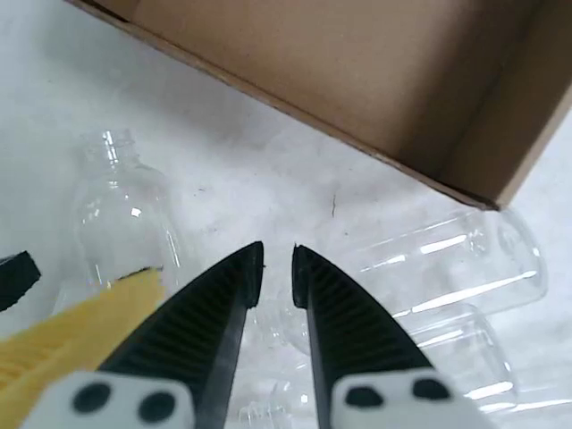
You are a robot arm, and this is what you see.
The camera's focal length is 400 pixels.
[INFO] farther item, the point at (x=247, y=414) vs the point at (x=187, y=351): The point at (x=247, y=414).
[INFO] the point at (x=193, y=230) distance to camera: 18.4 cm.
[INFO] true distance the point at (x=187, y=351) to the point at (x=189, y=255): 10.1 cm.
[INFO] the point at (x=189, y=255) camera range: 18.7 cm.
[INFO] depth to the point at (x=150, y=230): 18.4 cm.
